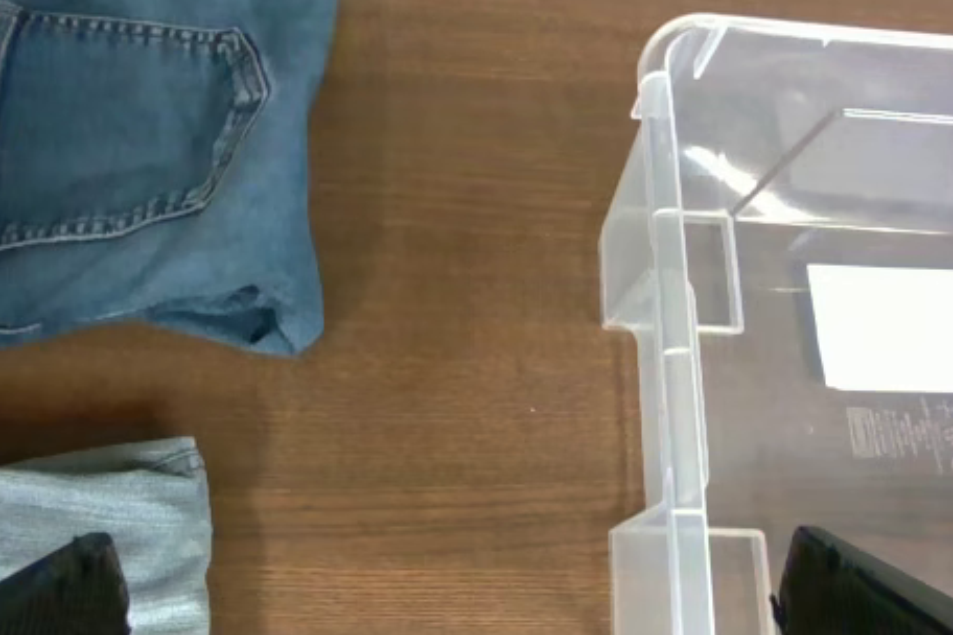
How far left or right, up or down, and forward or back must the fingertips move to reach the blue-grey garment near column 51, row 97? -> Left by 20.9 cm, up by 2.6 cm and forward by 28.7 cm.
